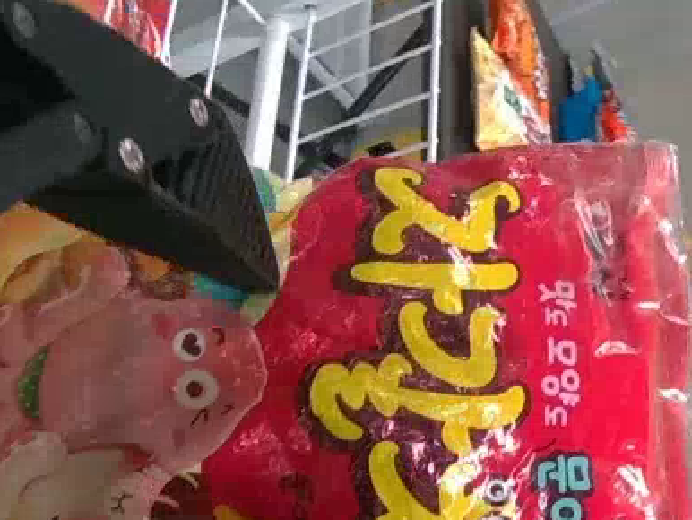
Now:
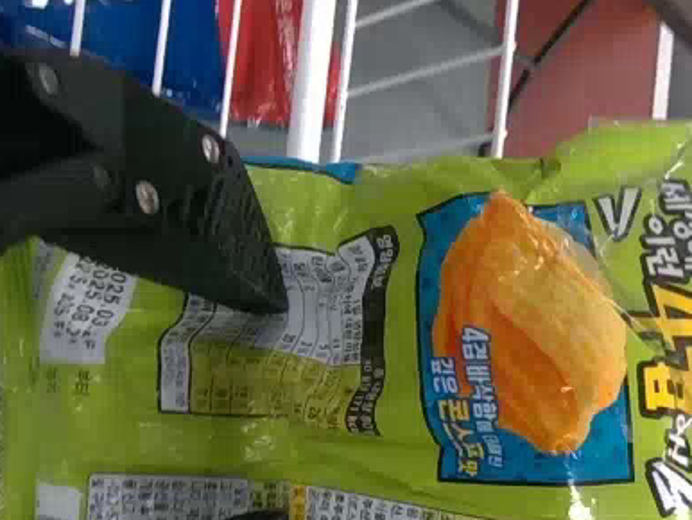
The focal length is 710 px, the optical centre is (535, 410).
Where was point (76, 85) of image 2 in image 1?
on the gripper
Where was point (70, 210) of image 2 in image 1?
on the gripper
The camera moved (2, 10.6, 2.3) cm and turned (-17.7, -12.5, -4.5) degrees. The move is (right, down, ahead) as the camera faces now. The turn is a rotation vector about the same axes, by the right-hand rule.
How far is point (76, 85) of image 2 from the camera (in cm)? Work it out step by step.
Same point in image 1: it moves with the camera, so can't triangulate
Estimated depth ≈ 10.8 cm
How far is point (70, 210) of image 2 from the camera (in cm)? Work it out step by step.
Same point in image 1: it moves with the camera, so can't triangulate
Estimated depth ≈ 10.9 cm
